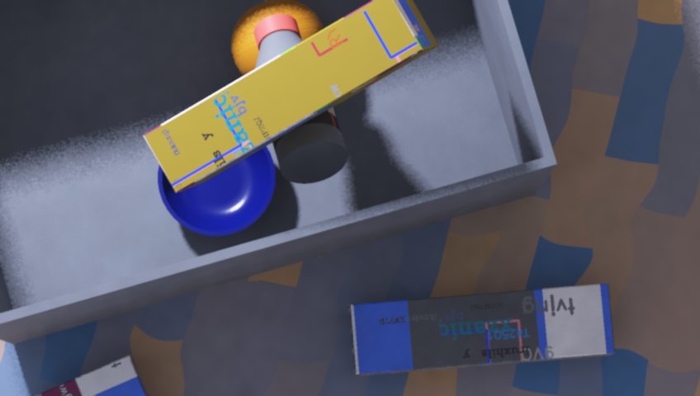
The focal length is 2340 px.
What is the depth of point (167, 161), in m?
1.45
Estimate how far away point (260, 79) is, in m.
1.44
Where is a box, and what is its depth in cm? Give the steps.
Pixel: (481, 329)
Opposite edges: (352, 340), (611, 319)
Apparent span = √((611 − 352)² + (340 − 319)²) = 260 px
True span ≈ 17.7 cm
Distance = focal length × true span / apparent span = 2340 × 17.7 / 260 = 159.3 cm
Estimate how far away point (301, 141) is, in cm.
149.7
